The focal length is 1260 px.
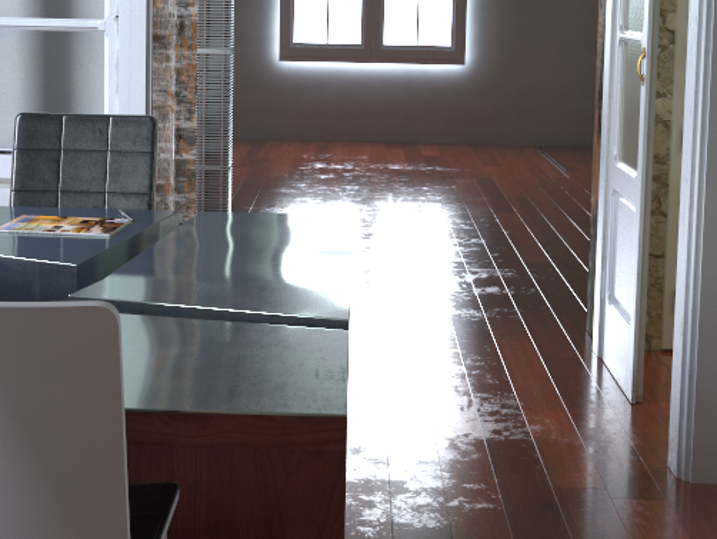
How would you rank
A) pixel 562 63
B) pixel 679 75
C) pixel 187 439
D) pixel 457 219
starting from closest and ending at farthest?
pixel 187 439 → pixel 679 75 → pixel 457 219 → pixel 562 63

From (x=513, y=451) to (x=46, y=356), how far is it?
7.71 feet

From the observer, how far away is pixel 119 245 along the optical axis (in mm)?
3183

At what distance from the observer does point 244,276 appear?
2848 millimetres

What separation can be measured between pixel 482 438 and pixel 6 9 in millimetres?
2306

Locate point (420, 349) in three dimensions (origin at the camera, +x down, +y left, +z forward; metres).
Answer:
(0.29, -0.23, 4.70)

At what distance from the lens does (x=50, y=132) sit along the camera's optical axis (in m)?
3.72

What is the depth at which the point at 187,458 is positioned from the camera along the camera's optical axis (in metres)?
2.49

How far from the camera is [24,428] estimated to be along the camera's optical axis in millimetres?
1608

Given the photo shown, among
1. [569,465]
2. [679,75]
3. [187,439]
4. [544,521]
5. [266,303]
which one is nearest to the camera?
[187,439]

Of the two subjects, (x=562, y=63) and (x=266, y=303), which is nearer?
(x=266, y=303)

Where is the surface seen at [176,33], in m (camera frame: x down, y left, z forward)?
(-0.79, 0.62, 4.20)

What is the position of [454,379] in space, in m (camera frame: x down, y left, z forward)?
(0.37, -0.32, 4.37)

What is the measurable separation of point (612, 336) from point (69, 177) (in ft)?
6.39

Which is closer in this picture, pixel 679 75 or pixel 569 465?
pixel 569 465

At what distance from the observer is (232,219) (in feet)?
11.6

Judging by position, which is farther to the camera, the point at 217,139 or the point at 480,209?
the point at 480,209

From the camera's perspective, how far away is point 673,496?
3441 mm

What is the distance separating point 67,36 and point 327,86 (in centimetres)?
629

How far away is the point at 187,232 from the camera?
3327 millimetres

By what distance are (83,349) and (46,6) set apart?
3252mm

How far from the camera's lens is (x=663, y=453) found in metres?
3.74

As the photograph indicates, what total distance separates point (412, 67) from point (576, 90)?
4.65ft
